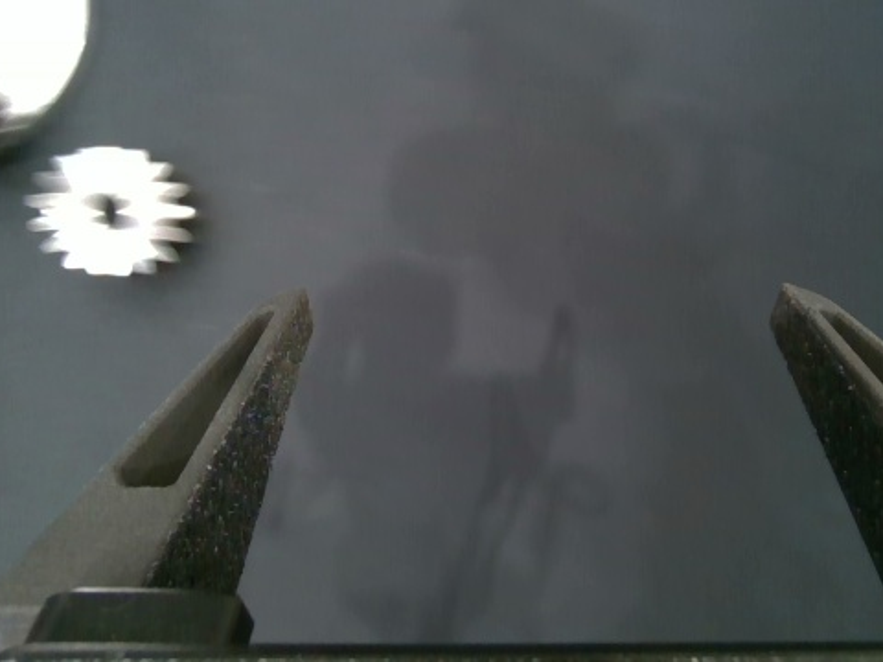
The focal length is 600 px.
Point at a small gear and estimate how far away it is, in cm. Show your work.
Position in the image: (113, 210)
Edges: (110, 148), (110, 274)
Size in the image = 274 - 148 = 126 px
Physical size ≈ 5.0 cm
Distance = focal length · physical size / size in the image = 600 · 5.0 / 126 = 23.8 cm
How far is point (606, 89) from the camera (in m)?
0.289
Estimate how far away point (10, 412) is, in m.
0.263
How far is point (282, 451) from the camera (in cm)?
28.2
